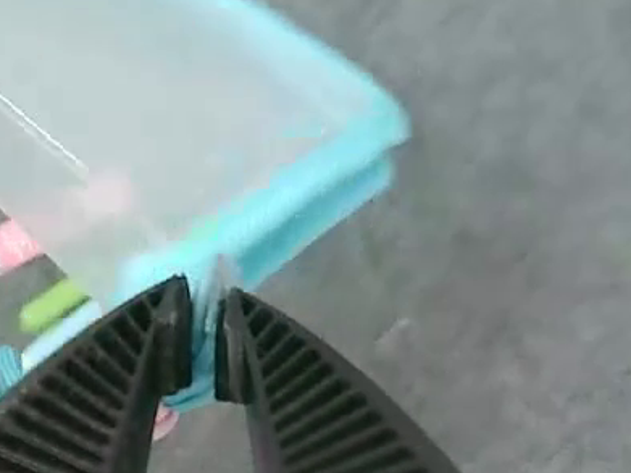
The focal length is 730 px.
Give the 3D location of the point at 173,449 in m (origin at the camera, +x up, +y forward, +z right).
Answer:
(-0.088, 0.306, -0.059)

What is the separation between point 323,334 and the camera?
0.327 metres

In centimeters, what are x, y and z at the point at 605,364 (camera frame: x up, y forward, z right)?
(-6.2, 37.7, 14.2)

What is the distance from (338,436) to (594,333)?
0.309m

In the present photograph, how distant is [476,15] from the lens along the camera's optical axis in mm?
359

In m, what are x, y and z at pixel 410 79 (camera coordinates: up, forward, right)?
(0.074, 0.343, 0.045)

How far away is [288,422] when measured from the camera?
101mm

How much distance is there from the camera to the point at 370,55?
0.336m

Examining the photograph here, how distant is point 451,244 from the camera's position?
1.142ft

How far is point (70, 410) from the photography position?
0.096 m

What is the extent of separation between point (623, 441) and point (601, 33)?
0.205 metres

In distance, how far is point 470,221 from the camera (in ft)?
1.154

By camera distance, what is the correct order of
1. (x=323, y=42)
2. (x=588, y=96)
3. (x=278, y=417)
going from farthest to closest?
1. (x=588, y=96)
2. (x=323, y=42)
3. (x=278, y=417)

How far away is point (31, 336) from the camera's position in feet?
0.938

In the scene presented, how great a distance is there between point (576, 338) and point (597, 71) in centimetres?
13.5

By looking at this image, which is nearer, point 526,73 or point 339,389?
point 339,389

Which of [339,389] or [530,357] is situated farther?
[530,357]

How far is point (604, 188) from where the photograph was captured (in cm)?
37.8

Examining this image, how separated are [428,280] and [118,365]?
249mm

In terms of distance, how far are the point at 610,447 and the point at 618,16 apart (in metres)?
0.218

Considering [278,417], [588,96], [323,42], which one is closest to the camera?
[278,417]
